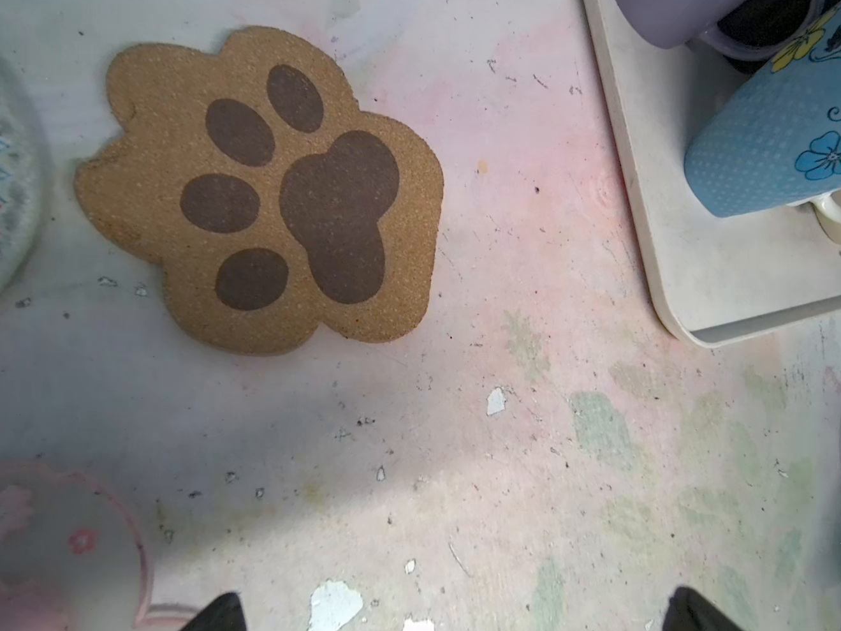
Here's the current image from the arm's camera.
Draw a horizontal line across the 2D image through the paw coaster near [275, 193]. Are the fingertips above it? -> no
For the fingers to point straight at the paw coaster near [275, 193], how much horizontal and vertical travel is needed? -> 0.064 meters left, then 0.067 meters up
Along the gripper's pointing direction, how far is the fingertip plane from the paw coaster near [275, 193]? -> 0.106 meters
